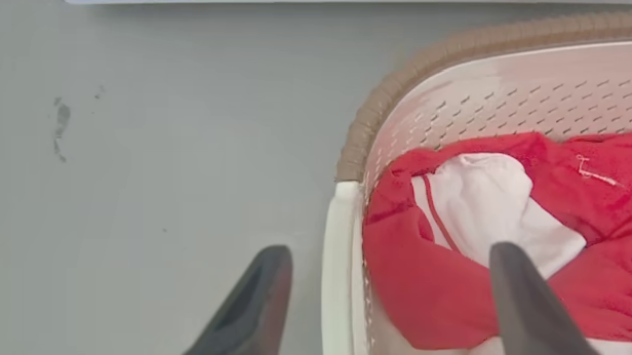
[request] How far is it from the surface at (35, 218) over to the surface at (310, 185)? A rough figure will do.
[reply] 0.19 meters
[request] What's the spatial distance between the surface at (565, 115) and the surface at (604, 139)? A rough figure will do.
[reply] 0.05 meters
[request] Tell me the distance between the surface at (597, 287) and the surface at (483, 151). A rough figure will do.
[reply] 0.11 meters
